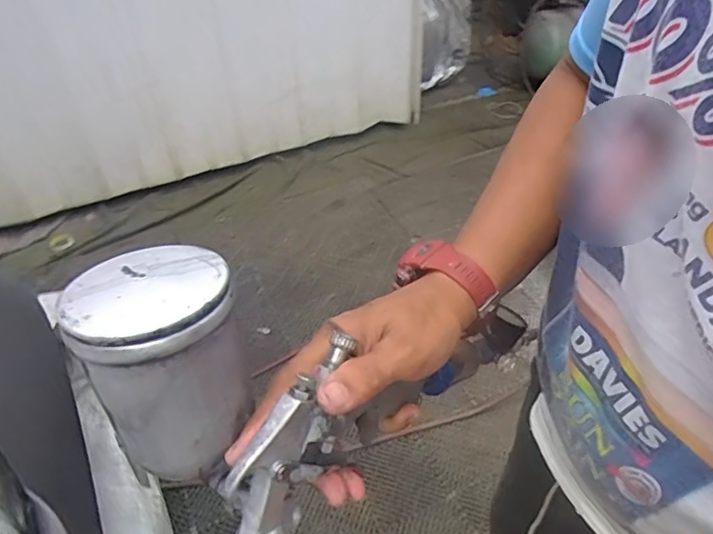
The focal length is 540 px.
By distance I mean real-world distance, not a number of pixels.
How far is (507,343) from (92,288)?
343mm

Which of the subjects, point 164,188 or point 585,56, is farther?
point 164,188

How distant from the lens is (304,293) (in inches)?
76.37

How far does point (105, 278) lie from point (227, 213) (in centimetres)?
206.3

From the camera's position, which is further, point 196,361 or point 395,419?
point 395,419

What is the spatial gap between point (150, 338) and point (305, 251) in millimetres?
1861

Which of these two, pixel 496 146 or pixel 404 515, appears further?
pixel 496 146

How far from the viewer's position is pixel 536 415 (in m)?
0.566

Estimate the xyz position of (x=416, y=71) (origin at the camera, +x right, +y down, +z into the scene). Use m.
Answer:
(0.300, -0.967, 2.671)

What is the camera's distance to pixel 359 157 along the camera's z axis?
260.7 centimetres

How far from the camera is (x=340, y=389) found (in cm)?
29.0

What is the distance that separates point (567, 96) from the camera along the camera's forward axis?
0.408m

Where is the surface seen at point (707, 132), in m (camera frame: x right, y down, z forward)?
(0.161, -0.062, 0.243)

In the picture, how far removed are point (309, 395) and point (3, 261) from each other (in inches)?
87.12

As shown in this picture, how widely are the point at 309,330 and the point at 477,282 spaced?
4.885 ft

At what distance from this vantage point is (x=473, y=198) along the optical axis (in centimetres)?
231.2

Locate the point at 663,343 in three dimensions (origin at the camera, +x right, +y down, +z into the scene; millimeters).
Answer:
(175, 44, 301)

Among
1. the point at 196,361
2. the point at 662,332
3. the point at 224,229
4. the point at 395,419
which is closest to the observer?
the point at 196,361

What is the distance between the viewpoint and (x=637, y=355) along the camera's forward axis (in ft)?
1.072

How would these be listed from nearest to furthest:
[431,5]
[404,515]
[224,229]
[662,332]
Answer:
1. [662,332]
2. [404,515]
3. [224,229]
4. [431,5]

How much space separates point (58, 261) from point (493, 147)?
2007 millimetres

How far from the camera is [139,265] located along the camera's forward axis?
27.5 cm

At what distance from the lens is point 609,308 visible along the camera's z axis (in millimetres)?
343
